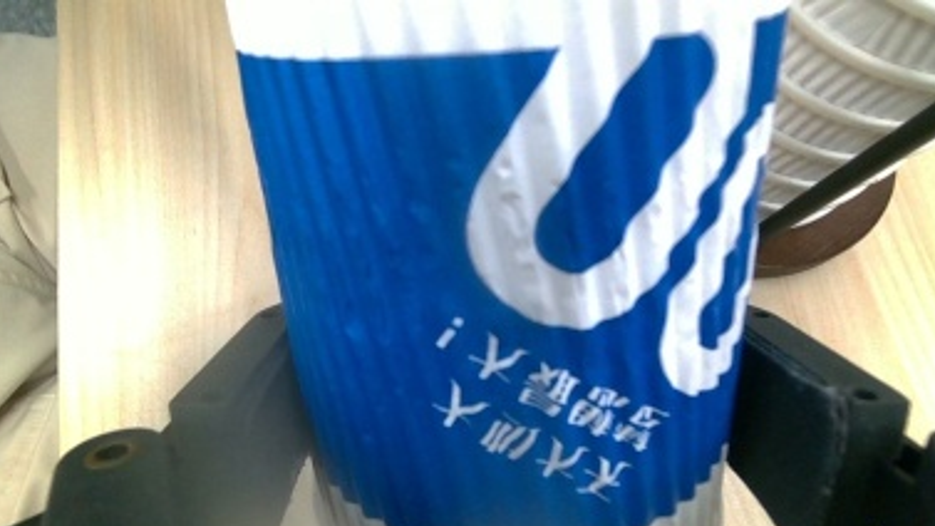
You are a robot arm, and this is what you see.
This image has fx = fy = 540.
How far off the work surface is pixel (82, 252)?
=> 0.0 cm
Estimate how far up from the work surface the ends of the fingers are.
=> 7.5 cm
